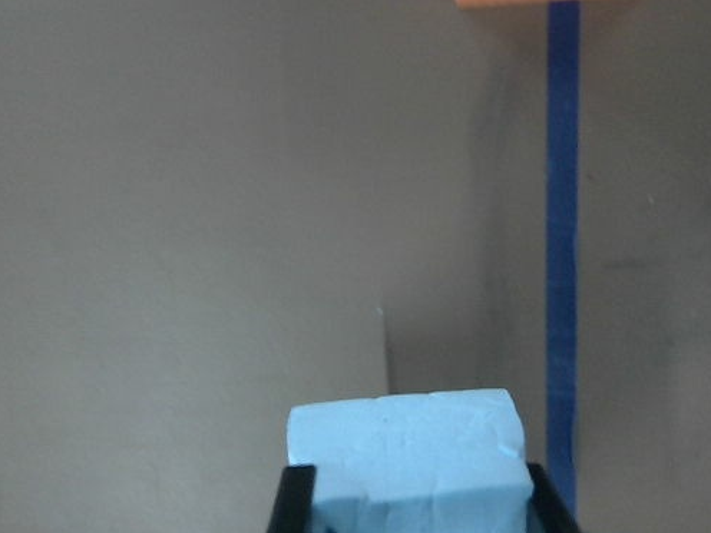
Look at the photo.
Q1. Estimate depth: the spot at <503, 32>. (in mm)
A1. 211 mm

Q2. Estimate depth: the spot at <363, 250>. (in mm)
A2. 225 mm

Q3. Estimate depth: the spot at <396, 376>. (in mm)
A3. 229 mm

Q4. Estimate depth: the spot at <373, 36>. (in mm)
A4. 216 mm

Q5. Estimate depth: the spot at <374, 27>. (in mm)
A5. 215 mm

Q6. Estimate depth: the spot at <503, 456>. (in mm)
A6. 151 mm

